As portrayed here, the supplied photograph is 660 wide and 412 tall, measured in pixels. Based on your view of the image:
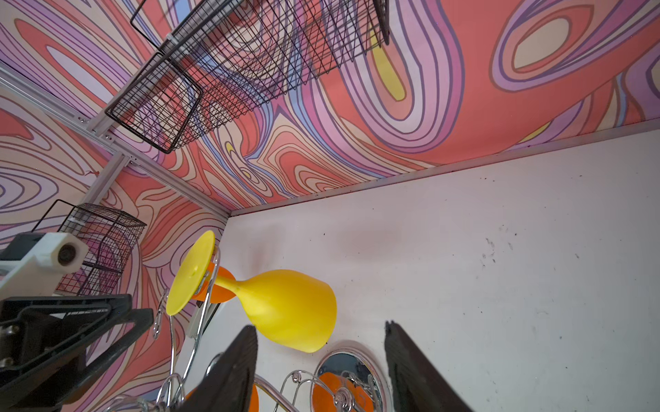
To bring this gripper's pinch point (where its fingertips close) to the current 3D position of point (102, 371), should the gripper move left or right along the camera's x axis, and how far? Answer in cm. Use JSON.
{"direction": "left", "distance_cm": 18.3}

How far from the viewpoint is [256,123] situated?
553 mm

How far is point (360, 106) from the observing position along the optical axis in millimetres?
462

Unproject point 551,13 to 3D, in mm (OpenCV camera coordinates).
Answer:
(305, -234, 300)

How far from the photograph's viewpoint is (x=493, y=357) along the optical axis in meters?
0.33

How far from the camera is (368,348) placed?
16.70 inches

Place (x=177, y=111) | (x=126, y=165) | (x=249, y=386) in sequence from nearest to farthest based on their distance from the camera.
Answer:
(x=249, y=386)
(x=177, y=111)
(x=126, y=165)

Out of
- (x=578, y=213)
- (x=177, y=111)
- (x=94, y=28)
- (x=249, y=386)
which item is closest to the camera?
(x=249, y=386)

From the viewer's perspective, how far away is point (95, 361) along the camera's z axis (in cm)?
19.7

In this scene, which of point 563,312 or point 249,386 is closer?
point 249,386

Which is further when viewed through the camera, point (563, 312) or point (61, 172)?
point (61, 172)

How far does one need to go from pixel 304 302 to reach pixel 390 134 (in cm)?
39.2

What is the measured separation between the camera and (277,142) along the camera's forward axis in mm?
589

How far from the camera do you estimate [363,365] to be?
40.5cm

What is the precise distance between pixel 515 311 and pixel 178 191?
0.94 meters

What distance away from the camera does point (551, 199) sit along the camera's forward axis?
38.1cm

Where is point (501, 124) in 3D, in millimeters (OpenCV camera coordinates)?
(345, -143, 431)

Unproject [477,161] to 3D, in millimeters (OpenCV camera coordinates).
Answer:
(343, -89, 492)

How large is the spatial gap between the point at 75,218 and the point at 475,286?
89.1 centimetres

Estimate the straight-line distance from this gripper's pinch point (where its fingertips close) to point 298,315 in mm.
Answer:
161

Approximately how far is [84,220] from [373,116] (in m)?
0.75

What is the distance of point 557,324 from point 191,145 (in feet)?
2.72

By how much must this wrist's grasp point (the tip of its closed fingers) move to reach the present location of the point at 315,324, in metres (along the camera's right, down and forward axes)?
(0.000, 0.069, 0.154)

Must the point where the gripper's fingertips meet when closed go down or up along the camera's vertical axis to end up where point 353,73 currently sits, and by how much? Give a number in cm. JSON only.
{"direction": "up", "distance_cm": 27.3}

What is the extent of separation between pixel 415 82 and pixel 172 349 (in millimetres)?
749

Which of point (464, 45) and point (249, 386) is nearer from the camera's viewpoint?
point (249, 386)

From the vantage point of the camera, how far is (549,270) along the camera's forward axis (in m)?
0.34
